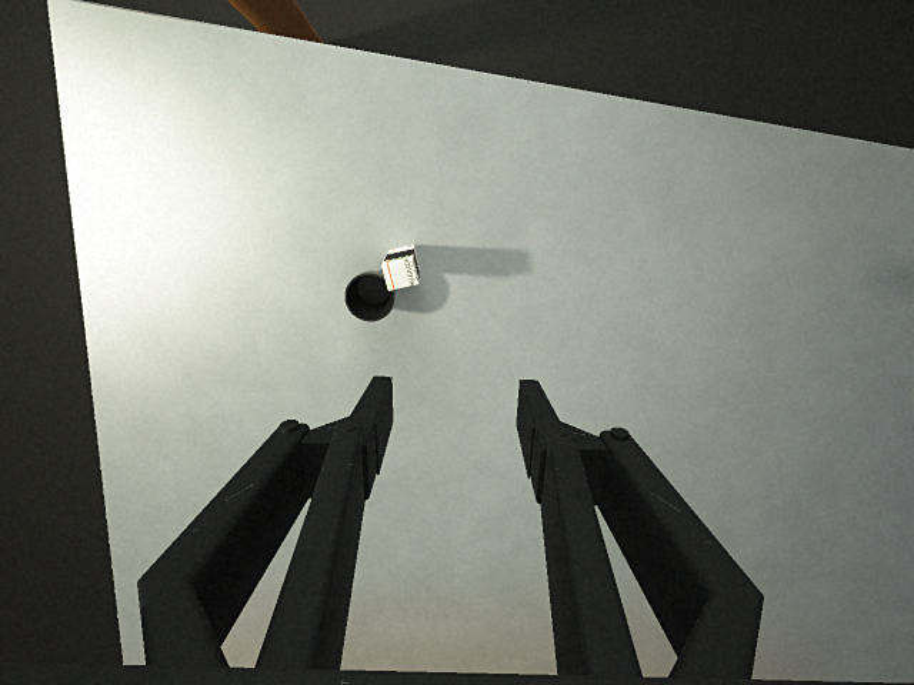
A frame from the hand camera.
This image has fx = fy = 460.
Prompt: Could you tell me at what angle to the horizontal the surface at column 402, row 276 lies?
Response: 0 deg.

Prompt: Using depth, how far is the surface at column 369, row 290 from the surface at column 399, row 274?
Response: 11.7 cm.

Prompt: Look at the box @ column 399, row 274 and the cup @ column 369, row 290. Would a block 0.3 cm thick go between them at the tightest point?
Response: Yes.

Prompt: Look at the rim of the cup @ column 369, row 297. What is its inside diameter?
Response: 4.7 cm.

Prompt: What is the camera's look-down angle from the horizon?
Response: 71 deg.

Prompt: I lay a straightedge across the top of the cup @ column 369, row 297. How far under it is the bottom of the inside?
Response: 4.6 cm.

